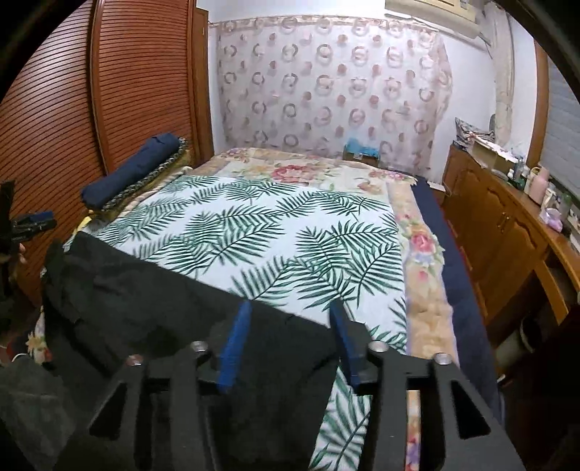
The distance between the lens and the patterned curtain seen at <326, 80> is 164.5cm.
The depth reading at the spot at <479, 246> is 111.2cm.
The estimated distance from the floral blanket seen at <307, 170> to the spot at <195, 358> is 134.2cm.
